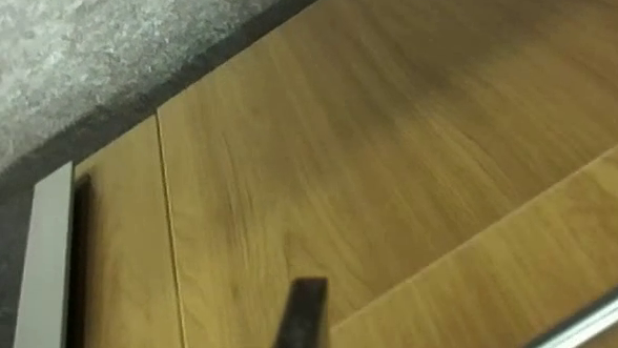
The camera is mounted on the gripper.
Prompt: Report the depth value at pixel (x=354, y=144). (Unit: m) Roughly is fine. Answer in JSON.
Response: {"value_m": 0.58}

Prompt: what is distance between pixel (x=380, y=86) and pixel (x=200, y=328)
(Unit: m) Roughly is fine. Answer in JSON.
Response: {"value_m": 0.24}

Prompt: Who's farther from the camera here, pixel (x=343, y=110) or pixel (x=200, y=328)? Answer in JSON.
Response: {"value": "pixel (x=343, y=110)"}

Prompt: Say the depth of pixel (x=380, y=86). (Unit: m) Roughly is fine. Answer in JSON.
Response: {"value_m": 0.62}

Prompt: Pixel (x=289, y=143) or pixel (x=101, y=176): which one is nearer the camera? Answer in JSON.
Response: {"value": "pixel (x=289, y=143)"}

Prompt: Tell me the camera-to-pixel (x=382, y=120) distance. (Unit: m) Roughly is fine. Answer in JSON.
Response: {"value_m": 0.58}

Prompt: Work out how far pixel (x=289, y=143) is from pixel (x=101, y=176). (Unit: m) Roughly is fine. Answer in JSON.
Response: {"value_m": 0.24}

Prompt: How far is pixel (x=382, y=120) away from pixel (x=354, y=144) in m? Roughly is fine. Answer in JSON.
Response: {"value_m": 0.03}

